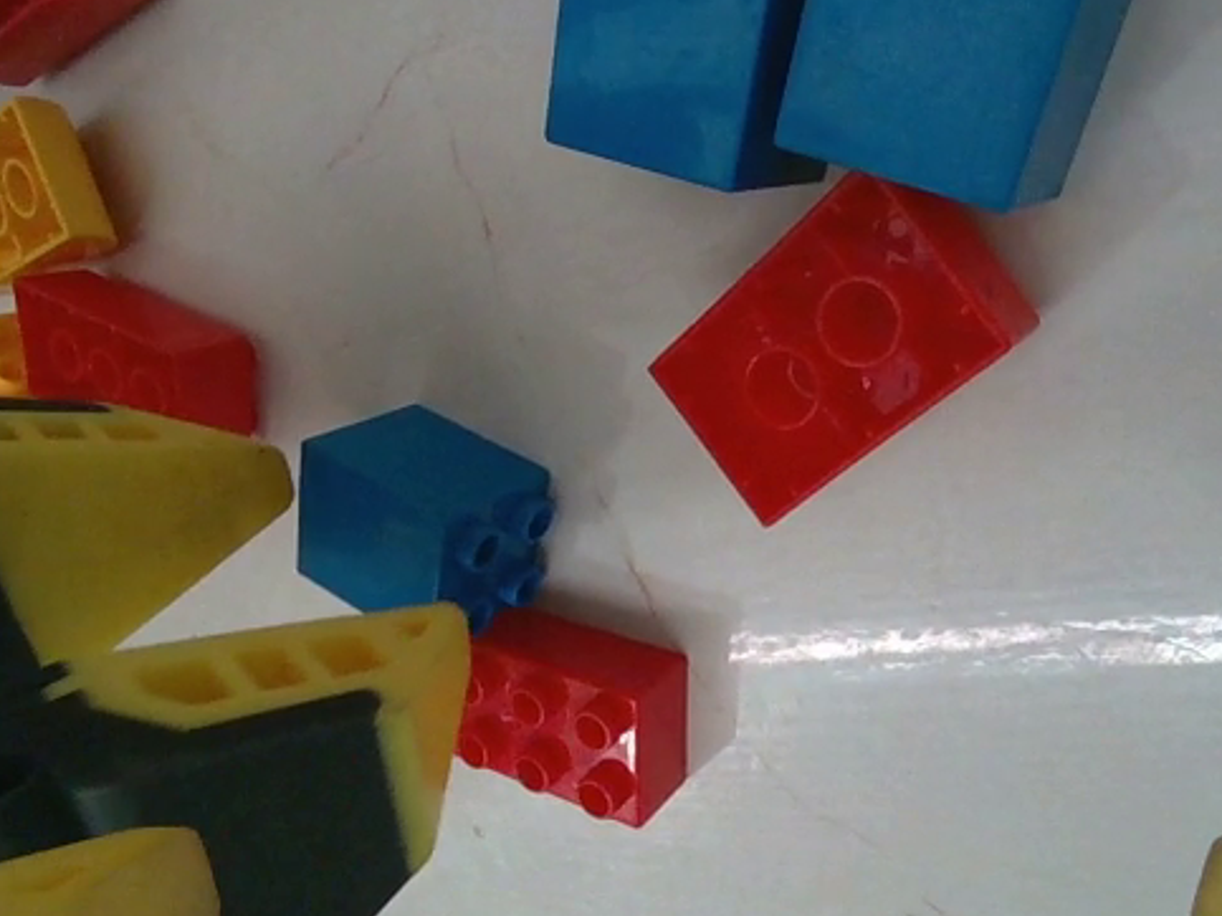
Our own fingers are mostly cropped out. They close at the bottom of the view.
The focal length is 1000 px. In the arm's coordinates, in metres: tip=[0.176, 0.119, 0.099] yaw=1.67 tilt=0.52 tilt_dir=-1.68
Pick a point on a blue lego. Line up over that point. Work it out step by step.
Blue lego: at (676, 31)
Spot straight below the gripper: (967, 563)
Error right in the picture ≈ -0.036 m
Error up in the picture ≈ 0.080 m
Picture right, in the arm's axes = (cos(yaw), sin(yaw)) = (cos(1.67), sin(1.67)) = (-0.099, 0.995)
Picture up, in the arm's axes = (-sin(yaw), cos(yaw)) = (-0.995, -0.099)
Move = error right × picture right + error up × picture up = -0.036 × (-0.099, 0.995) + 0.080 × (-0.995, -0.099) = (-0.076, -0.044) m
New position = tip + move = (0.176, 0.119) + (-0.076, -0.044) = (0.100, 0.075) m
Length of the move = √((-0.076)² + (-0.044)²) = 0.088 m
Already lined up (within 0.02 m)? 0.088 ≥ 0.02, so no
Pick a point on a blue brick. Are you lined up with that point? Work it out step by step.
Blue brick: at (418, 512)
Spot straight below the gripper: (967, 563)
Error right in the picture ≈ -0.093 m
Error up in the picture ≈ 0.002 m
Picture right, in the arm's axes = (cos(yaw), sin(yaw)) = (cos(1.67), sin(1.67)) = (-0.099, 0.995)
Picture up, in the arm's axes = (-sin(yaw), cos(yaw)) = (-0.995, -0.099)
Move = error right × picture right + error up × picture up = -0.093 × (-0.099, 0.995) + 0.002 × (-0.995, -0.099) = (0.007, -0.093) m
New position = tip + move = (0.176, 0.119) + (0.007, -0.093) = (0.183, 0.026) m
Length of the move = √(0.007² + (-0.093)²) = 0.093 m
Lined up (within 0.02 m)? 0.093 ≥ 0.02, so no
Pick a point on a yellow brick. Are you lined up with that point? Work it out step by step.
Yellow brick: at (6, 203)
Spot straight below the gripper: (967, 563)
Error right in the picture ≈ -0.232 m
Error up in the picture ≈ 0.054 m
Picture right, in the arm's axes = (cos(yaw), sin(yaw)) = (cos(1.67), sin(1.67)) = (-0.099, 0.995)
Picture up, in the arm's axes = (-sin(yaw), cos(yaw)) = (-0.995, -0.099)
Move = error right × picture right + error up × picture up = -0.232 × (-0.099, 0.995) + 0.054 × (-0.995, -0.099) = (-0.031, -0.236) m
New position = tip + move = (0.176, 0.119) + (-0.031, -0.236) = (0.145, -0.117) m
Length of the move = √((-0.031)² + (-0.236)²) = 0.238 m
Lined up (within 0.02 m)? 0.238 ≥ 0.02, so no
